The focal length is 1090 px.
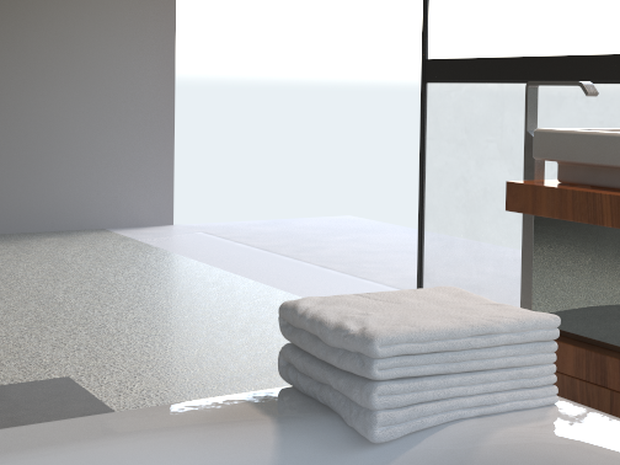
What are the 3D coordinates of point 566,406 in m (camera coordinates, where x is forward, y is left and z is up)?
(1.55, -0.36, -0.25)

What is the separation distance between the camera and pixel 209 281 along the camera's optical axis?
551cm

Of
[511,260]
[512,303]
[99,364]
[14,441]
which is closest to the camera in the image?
[14,441]

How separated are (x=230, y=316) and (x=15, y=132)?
3.11 metres

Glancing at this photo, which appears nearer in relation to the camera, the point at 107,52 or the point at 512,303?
the point at 107,52

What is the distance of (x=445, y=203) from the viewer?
678 centimetres

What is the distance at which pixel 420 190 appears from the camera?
4315 mm

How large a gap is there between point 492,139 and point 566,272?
3.62 m

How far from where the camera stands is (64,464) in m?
1.36

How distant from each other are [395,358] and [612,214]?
1.37 meters

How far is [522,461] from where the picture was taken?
139cm

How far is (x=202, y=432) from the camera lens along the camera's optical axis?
1.46 metres

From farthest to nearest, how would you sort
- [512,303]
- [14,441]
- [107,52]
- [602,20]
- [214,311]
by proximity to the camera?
[512,303] > [107,52] > [602,20] > [214,311] > [14,441]

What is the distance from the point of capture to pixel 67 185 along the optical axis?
7.37 m

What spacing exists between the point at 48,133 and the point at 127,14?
0.96 m

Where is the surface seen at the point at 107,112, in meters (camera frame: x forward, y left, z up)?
(7.44, 1.35, 0.81)

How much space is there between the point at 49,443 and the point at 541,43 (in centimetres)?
510

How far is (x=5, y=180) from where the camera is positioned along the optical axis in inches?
283

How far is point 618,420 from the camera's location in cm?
148

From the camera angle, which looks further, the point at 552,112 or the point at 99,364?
the point at 552,112

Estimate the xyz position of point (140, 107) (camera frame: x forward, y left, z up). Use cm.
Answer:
(754, 115, 86)

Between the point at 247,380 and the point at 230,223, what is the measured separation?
4.29 m

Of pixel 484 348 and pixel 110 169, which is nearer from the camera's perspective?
pixel 484 348
